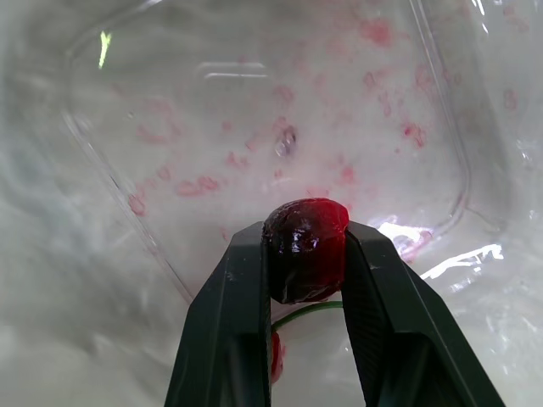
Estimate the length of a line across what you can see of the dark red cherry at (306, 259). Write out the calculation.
Real size: about 2.7 cm
Opposite edges: (306, 199), (306, 301)
Apparent size = 301 - 199 = 102 px
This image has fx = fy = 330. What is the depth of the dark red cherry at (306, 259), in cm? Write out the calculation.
Depth = focal length * real size / apparent size = 330 * 2.7 / 102 = 8.7 cm
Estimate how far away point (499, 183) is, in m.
0.111
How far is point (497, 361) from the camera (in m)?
0.131
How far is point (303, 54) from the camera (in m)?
0.097
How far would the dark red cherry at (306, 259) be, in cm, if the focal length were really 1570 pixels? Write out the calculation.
Depth = focal length * real size / apparent size = 1570 * 2.7 / 102 = 41.6 cm
